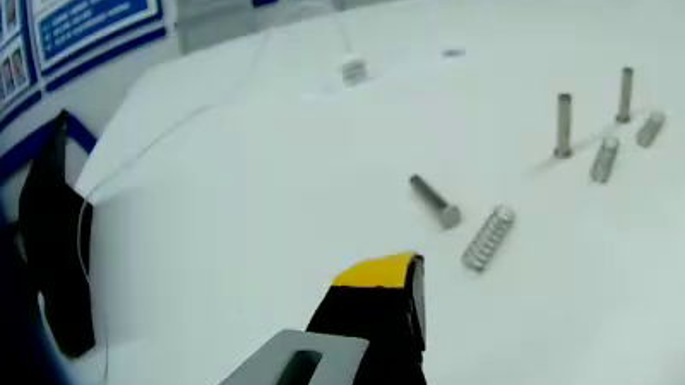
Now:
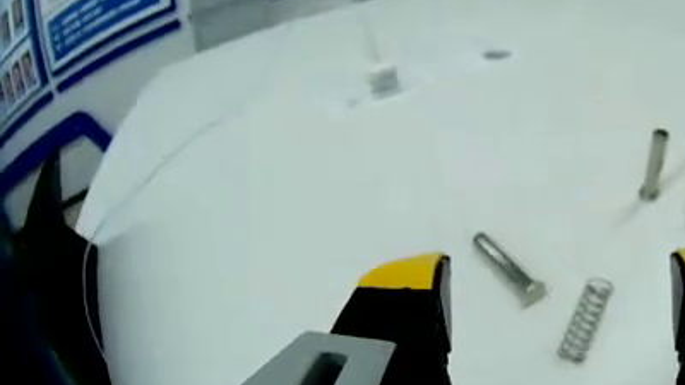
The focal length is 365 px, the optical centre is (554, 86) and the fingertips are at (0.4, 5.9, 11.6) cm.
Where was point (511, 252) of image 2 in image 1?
[435, 187]
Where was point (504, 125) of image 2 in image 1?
[451, 105]
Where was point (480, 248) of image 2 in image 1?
[412, 187]
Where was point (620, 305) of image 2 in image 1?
[522, 231]
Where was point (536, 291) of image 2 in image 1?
[451, 215]
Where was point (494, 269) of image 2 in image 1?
[418, 201]
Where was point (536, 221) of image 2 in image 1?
[463, 171]
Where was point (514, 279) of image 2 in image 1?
[433, 205]
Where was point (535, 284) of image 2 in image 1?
[449, 208]
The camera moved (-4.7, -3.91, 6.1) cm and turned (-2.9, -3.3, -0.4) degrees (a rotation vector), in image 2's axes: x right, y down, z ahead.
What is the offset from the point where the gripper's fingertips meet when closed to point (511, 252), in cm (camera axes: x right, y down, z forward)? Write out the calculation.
In image 1: (435, 187)
Lens distortion: significant, but it mostly cancels in the depth
Corrected for the turn = (435, 187) rotated by (2.9, 3.3, 0.4) degrees = (459, 165)
Disparity in y = 165 - 252 = -87 px
Pixels from centre = 165 - 86 = 79 px
Depth = (focal length × move down - pixels from centre × move ahead) / disparity = (365 × (-3.91) - 79 × 6.1) / (-87) = (-1427.15 - 481.9) / (-87) = -1909.05 / (-87) = 21.9 cm
Right of the camera ≈ -2.8 cm
Down from the camera ≈ 10.9 cm
Offset = (right, down, depth) - fingertips = (-2.8, 10.9, 21.9) - (0.4, 5.9, 11.6) = (-3.2, 5.0, 10.3) cm
Between the fingers? no
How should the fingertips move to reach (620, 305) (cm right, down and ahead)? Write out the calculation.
In image 1: (522, 231)
Lens distortion: too large to triangulate
Depth by eye ≈ 18.1 cm
Right of the camera ≈ 3.8 cm
Down from the camera ≈ 12.7 cm
Offset = (right, down, depth) - fingertips = (3.8, 12.7, 18.1) - (0.4, 5.9, 11.6) = (3.4, 6.8, 6.5) cm
Between the fingers? no
